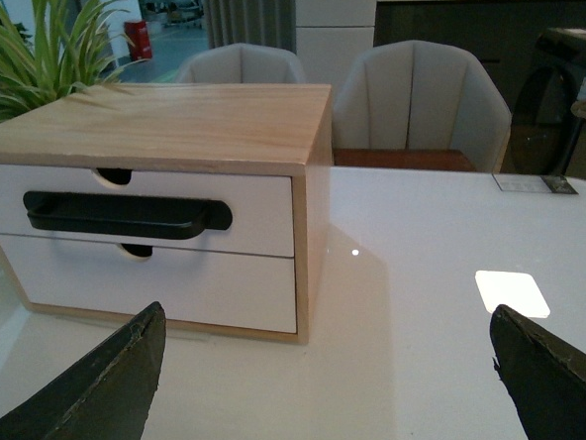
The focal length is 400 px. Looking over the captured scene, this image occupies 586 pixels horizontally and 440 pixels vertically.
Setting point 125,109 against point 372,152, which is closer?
point 125,109

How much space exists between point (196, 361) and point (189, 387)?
3.1 centimetres

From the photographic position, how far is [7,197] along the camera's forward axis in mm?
379

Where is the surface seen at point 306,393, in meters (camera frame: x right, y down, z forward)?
(0.013, 0.170, 0.381)

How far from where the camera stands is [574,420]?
0.072 metres

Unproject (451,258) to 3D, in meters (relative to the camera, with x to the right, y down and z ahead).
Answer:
(0.228, 0.055, 0.563)

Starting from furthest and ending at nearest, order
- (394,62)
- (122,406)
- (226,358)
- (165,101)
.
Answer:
(394,62) → (165,101) → (226,358) → (122,406)

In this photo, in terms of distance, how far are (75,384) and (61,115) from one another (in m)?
0.465

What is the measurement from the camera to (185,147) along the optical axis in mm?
348

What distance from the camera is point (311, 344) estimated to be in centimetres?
42.9

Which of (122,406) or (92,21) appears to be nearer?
(122,406)

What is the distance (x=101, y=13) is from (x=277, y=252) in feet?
1.976

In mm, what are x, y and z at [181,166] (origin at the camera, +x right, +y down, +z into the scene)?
(-93, -44, 329)

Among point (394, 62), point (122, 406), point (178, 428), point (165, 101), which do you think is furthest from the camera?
point (394, 62)

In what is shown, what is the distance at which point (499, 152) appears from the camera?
1100 mm

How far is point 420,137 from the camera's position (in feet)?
3.853

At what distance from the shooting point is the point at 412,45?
44.23 inches

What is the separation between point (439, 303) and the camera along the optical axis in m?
0.484

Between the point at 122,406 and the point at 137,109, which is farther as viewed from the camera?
the point at 137,109

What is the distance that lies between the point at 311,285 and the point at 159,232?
158 millimetres

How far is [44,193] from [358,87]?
933 mm

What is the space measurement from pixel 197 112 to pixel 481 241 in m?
0.448

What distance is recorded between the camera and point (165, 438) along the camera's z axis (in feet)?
1.144
